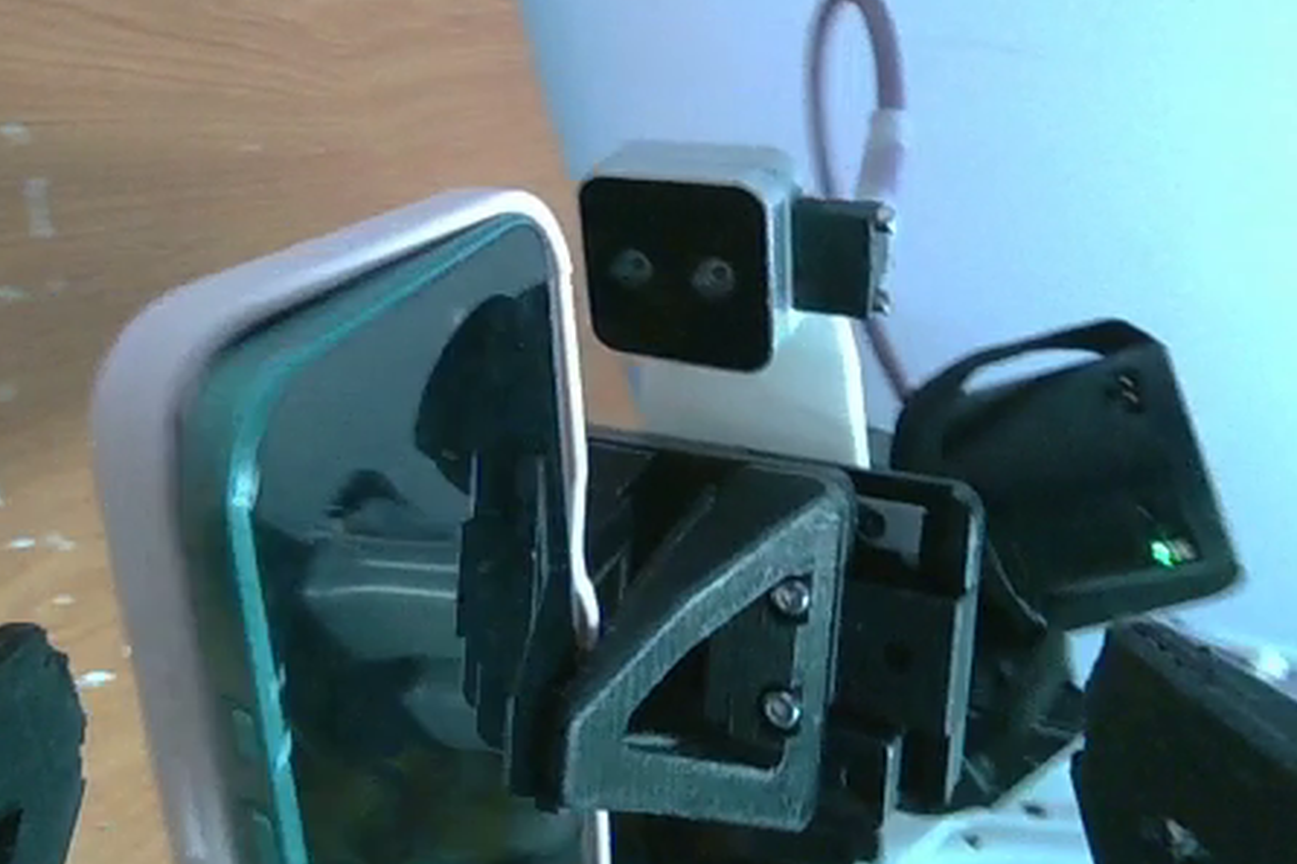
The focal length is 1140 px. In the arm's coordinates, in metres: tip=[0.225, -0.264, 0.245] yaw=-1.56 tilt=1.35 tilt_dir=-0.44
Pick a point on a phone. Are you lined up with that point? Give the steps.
Phone: at (309, 417)
Where the gripper would land if lowered straight down: (279, 737)
Gap right in the picture ≈ -0.016 m, ignoring height (the point only appears right of the landing spot because of the viewpoint)
Gap up in the picture ≈ 0.023 m
Picture right, in the arm's axes = (cos(yaw), sin(yaw)) = (cos(-1.56), sin(-1.56)) = (0.011, -1.000)
Picture up, in the arm's axes = (-sin(yaw), cos(yaw)) = (1.000, 0.011)
Move = gap right × picture right + gap up × picture up = -0.016 × (0.011, -1.000) + 0.023 × (1.000, 0.011) = (0.023, 0.016) m
Goal = tip + move = (0.225, -0.264) + (0.023, 0.016) = (0.248, -0.248) m
Distance to move = √(0.023² + 0.016²) = 0.028 m
Lined up (within 0.02 m)? 0.028 ≥ 0.02, so no
